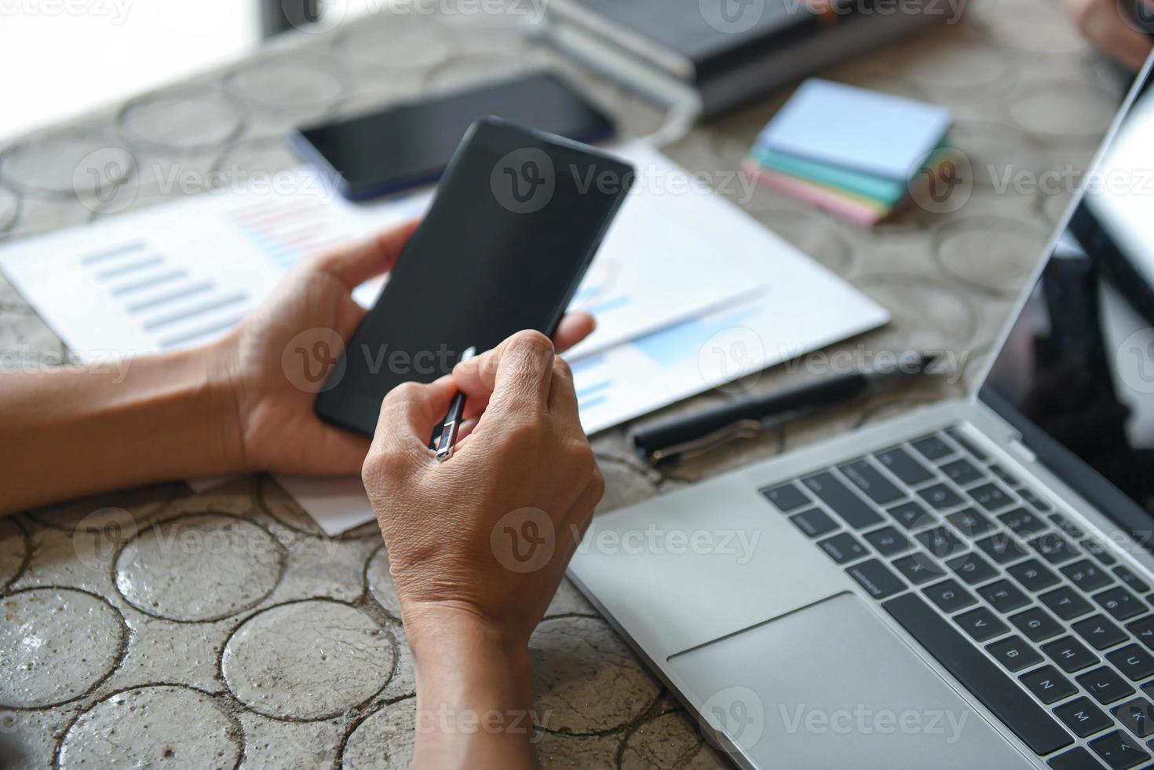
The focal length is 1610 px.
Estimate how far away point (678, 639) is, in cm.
50.6
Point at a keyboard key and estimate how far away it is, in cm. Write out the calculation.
Location: (979, 674)
Edges: (896, 598), (1057, 748)
Apparent span = √((1057 - 896)² + (748 - 598)²) = 220 px
True span ≈ 6.8 cm
Distance from the camera = focal length · true span / apparent span = 1610 · 6.8 / 220 = 49.8 cm
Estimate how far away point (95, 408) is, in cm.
55.7
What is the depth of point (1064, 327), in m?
0.554
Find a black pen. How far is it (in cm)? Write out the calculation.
Location: (768, 410)
Edges: (636, 449), (933, 359)
Apparent span = √((933 - 636)² + (449 - 359)²) = 310 px
True span ≈ 11.5 cm
Distance from the camera = focal length · true span / apparent span = 1610 · 11.5 / 310 = 59.7 cm
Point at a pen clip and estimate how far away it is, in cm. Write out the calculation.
Location: (709, 441)
Edges: (651, 460), (763, 423)
Apparent span = √((763 - 651)² + (460 - 423)²) = 118 px
True span ≈ 4.3 cm
Distance from the camera = focal length · true span / apparent span = 1610 · 4.3 / 118 = 58.7 cm
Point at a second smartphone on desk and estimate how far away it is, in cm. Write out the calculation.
Location: (440, 130)
Edges: (308, 160), (587, 100)
Apparent span = √((587 - 308)² + (160 - 100)²) = 285 px
True span ≈ 13.0 cm
Distance from the camera = focal length · true span / apparent span = 1610 · 13.0 / 285 = 73.4 cm
